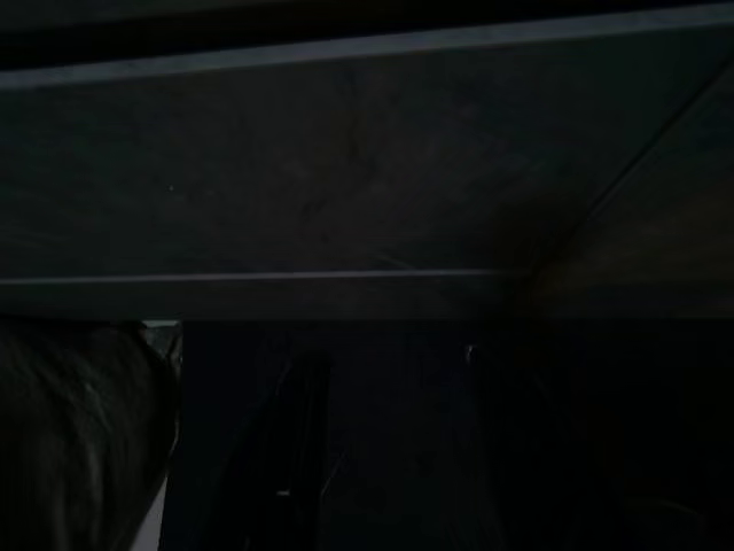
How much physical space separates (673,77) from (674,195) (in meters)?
0.105

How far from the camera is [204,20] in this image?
0.129m

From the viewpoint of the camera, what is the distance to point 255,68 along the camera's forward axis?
141 mm

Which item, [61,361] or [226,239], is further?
[61,361]

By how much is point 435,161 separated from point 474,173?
21 mm

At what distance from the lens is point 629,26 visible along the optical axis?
127mm

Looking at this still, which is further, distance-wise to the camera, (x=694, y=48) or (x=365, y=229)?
(x=365, y=229)

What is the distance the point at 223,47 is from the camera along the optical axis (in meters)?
0.138

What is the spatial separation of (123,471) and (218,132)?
2.030 ft

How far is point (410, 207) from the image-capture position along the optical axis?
246 millimetres

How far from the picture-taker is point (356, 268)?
37.0 cm

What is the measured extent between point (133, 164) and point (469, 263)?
0.784ft

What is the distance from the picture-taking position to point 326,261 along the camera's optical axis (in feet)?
1.150

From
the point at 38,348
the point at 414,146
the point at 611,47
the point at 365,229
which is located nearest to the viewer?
the point at 611,47

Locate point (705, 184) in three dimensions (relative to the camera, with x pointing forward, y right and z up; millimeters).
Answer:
(218, 157, 43)

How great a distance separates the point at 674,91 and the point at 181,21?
155 millimetres

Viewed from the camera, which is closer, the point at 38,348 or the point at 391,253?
the point at 391,253

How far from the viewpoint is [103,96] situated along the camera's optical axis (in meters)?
0.152

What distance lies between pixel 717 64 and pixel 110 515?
754mm

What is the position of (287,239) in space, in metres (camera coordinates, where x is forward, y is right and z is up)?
(0.299, -0.055, 0.023)

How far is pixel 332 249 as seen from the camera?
320mm

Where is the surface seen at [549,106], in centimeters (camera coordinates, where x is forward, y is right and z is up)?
(16.0, 6.1, 5.8)

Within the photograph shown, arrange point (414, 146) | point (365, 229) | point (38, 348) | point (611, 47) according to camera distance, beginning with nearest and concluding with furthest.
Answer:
1. point (611, 47)
2. point (414, 146)
3. point (365, 229)
4. point (38, 348)
